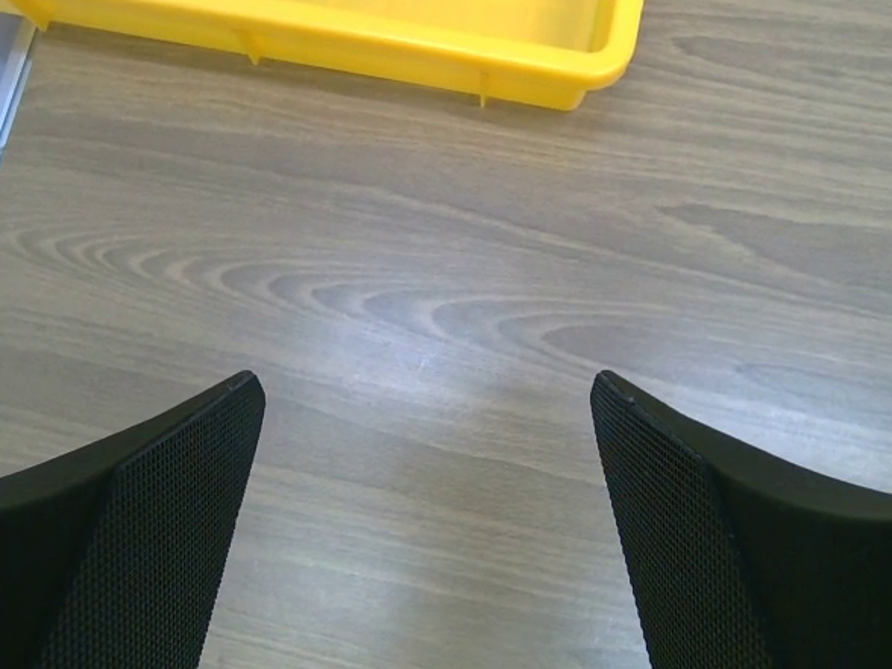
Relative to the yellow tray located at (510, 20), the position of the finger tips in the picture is lower.
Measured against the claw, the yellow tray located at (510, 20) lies right.
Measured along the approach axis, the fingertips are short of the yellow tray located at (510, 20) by 10 in.
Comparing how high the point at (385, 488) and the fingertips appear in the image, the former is lower.
